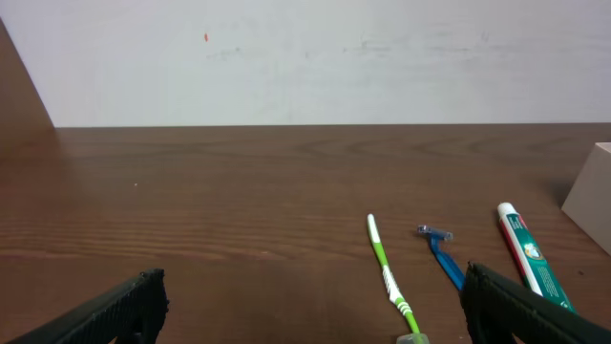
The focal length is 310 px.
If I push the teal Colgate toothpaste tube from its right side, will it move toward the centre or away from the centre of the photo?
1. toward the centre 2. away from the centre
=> 1.
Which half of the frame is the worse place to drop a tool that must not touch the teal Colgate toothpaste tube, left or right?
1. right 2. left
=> 1.
